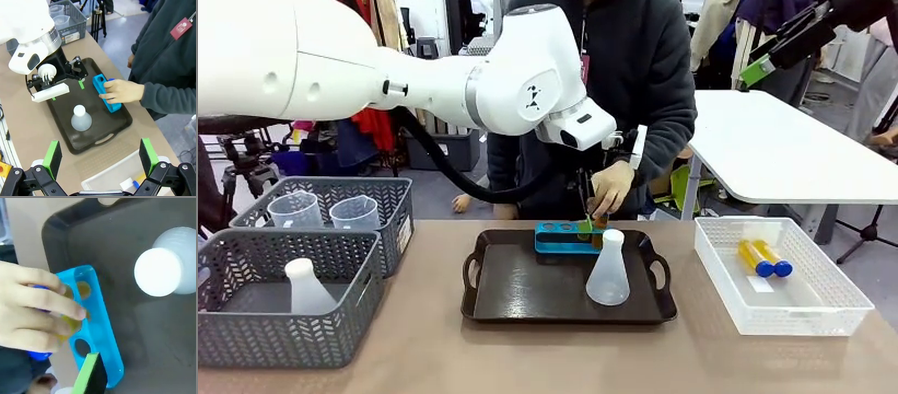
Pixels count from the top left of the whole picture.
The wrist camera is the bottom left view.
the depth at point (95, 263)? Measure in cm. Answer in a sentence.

The depth of point (95, 263) is 36.9 centimeters.

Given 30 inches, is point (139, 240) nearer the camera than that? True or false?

True

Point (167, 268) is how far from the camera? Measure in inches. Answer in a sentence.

The camera is separated from point (167, 268) by 7.0 inches.

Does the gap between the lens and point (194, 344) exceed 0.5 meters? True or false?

False

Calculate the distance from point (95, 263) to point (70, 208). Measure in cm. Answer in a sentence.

Measured point to point, point (95, 263) and point (70, 208) are 8.7 centimeters apart.

